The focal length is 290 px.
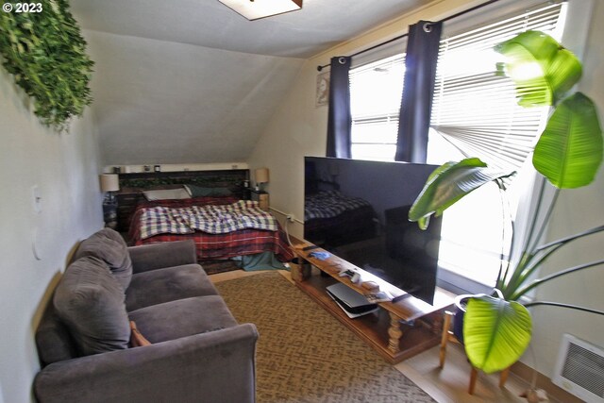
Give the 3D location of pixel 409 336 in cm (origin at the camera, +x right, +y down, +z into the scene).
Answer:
(78, 99, 214)

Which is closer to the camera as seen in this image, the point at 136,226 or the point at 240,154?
the point at 136,226

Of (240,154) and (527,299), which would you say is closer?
(527,299)

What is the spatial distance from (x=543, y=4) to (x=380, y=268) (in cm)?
182

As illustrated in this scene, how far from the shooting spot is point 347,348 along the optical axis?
2.10 meters

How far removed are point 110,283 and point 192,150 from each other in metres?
3.79

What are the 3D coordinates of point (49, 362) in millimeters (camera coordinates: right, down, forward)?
(-1024, 655, 1188)

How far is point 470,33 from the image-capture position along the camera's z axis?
197cm

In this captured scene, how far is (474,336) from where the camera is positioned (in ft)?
3.68

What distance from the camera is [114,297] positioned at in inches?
54.2

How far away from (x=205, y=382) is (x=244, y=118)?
3.93 meters

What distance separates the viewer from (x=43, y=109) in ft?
4.69

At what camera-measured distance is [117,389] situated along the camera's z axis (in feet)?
3.84

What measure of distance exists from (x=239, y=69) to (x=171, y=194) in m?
2.47

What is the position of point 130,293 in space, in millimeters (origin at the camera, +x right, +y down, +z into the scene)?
(-1166, 623, 1994)

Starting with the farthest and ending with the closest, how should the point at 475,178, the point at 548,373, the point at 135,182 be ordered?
the point at 135,182 > the point at 548,373 > the point at 475,178

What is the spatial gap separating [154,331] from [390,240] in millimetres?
1541

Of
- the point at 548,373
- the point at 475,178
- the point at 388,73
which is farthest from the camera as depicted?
the point at 388,73

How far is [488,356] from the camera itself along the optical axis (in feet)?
3.54

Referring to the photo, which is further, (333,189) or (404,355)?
(333,189)

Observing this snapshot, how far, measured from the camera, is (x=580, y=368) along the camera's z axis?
153cm

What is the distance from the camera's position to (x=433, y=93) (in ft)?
7.14

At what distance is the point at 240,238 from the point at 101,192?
2338mm
